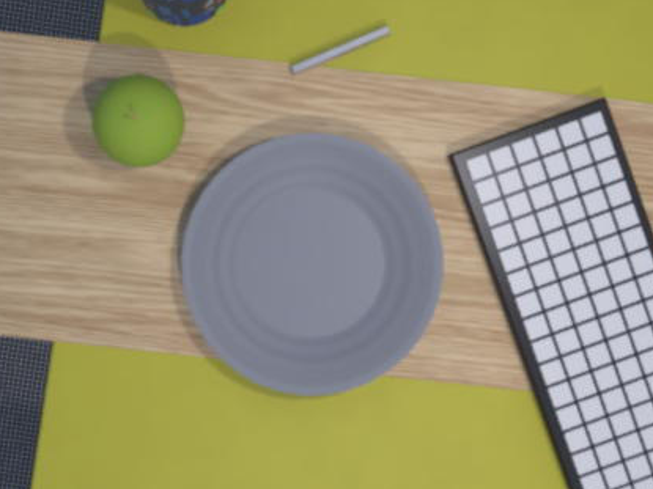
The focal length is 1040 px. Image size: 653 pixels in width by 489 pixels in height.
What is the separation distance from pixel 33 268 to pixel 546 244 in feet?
1.328

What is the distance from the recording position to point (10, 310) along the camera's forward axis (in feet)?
2.672

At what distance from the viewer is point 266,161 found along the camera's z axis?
0.812m

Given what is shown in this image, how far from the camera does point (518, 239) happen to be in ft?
2.724

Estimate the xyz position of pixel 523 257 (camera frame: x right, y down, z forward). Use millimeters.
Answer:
(154, 10, 831)

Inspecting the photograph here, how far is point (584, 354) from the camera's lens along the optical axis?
83.6 cm

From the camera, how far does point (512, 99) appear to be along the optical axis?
842 millimetres

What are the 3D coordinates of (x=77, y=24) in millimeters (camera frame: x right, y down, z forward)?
(-406, -360, 1692)

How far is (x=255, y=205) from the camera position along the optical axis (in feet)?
2.696

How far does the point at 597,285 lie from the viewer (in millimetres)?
833

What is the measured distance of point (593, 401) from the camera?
834 millimetres

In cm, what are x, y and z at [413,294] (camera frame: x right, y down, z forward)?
(6.8, 4.0, 82.5)

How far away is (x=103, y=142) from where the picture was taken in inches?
30.29

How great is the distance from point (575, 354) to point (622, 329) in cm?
4.2

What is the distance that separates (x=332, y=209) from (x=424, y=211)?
0.234 feet
